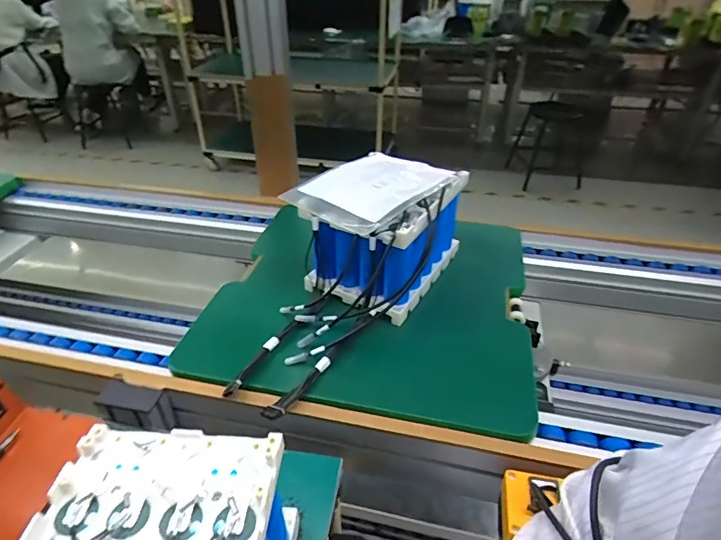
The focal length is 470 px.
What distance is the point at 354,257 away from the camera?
0.691 meters

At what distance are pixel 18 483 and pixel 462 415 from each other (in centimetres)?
59.3

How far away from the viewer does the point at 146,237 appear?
1.098 m

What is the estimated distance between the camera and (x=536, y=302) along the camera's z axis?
0.965m

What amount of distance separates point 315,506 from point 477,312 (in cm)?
44.6

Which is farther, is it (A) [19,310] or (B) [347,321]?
(A) [19,310]

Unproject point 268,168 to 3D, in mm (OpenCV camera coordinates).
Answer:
(-198, -218, 1003)

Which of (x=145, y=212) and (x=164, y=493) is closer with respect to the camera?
(x=164, y=493)

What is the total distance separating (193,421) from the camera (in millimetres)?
630

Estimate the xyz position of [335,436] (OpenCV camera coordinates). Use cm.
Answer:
(-3.2, 21.4, 59.0)

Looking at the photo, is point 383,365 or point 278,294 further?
point 278,294

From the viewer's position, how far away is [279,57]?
867 mm

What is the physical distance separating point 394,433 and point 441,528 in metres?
0.399

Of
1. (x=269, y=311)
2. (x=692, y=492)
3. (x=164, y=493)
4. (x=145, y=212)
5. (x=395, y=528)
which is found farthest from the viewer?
(x=145, y=212)

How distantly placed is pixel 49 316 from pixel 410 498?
1132 millimetres

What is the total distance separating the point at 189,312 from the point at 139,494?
3.156 feet

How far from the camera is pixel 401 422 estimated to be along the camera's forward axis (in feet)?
1.853

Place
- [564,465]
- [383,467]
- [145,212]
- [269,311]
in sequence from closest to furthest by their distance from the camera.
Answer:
[564,465] < [383,467] < [269,311] < [145,212]

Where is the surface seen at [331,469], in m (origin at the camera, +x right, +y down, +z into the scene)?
(-0.035, 0.242, 0.560)

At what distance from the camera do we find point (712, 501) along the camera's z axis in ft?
0.803

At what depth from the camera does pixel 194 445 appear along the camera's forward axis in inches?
16.17

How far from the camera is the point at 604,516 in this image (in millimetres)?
305

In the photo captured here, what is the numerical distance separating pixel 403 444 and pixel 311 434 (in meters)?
0.121
